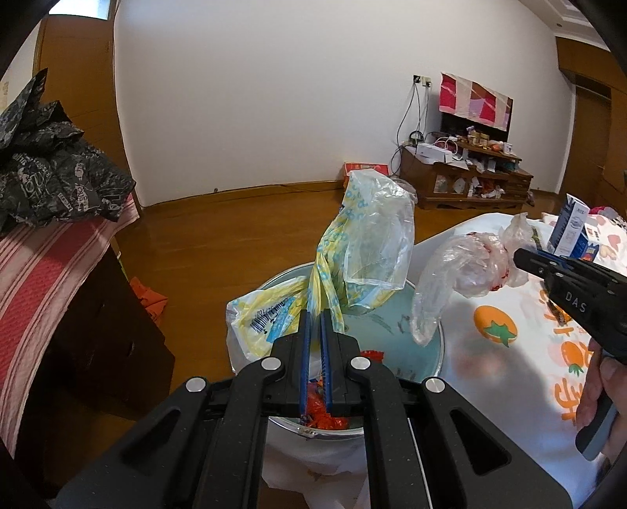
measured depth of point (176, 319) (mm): 967
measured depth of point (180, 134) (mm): 1542
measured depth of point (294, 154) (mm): 1833
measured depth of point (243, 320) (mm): 119
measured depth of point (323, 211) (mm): 1724
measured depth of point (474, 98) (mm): 1414
